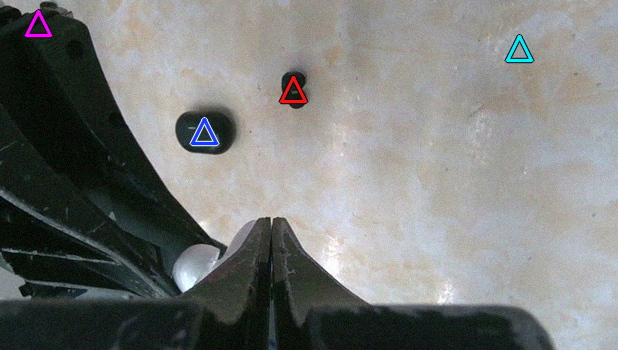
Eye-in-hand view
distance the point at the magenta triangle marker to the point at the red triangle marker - 17.1 centimetres
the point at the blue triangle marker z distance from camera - 33.2 centimetres
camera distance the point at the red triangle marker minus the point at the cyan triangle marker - 7.6 centimetres
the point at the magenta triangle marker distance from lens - 13.3 centimetres
